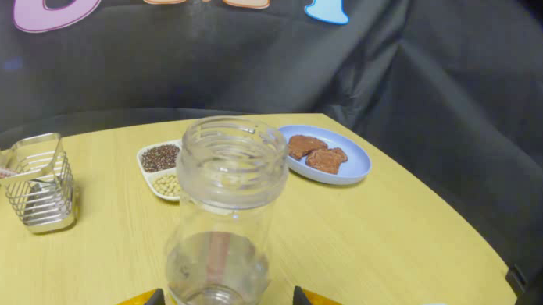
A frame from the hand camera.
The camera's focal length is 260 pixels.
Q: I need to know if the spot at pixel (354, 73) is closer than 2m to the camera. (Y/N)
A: Y
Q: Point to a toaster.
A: not in this picture
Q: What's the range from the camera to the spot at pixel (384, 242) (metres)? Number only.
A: 0.31
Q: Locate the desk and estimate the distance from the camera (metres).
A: (42, 273), 0.16m
